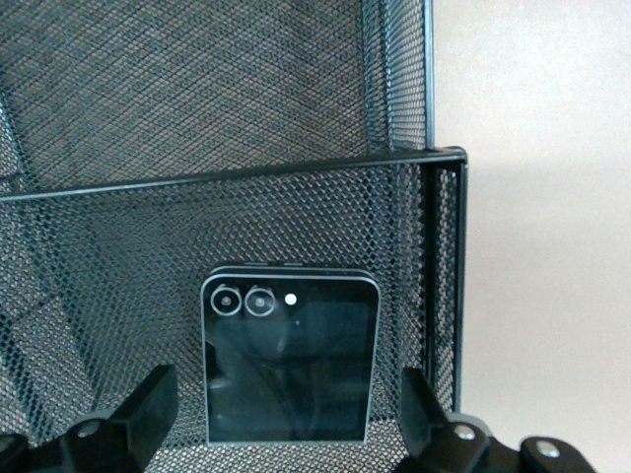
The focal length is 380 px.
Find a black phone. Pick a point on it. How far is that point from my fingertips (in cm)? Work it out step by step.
Where the fingertips would meet: pixel (292, 376), depth ≈ 16.4 cm
Black phone: pixel (290, 330), depth ≈ 15.4 cm
Ahead = object depth - fingertip depth = 15.4 - 16.4 = -1.0 cm
Right of the fingertips ≈ 0.0 cm
Down from the fingertips ≈ -2.2 cm
Total distance = √(ahead² + right² + down²) = √((-1.0)² + 0.0² + (-2.2)²) = 2.4 cm
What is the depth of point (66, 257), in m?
0.28
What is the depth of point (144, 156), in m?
0.27
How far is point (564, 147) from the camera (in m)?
0.29
